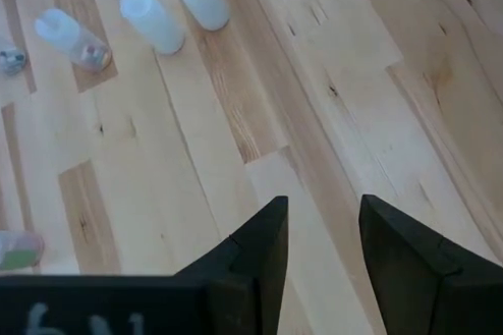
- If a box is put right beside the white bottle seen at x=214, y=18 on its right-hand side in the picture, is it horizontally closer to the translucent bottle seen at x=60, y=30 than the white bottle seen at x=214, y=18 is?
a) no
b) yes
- a)
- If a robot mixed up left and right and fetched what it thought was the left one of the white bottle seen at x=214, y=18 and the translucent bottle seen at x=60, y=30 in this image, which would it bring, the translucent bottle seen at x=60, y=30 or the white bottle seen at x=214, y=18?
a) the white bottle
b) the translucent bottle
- a)
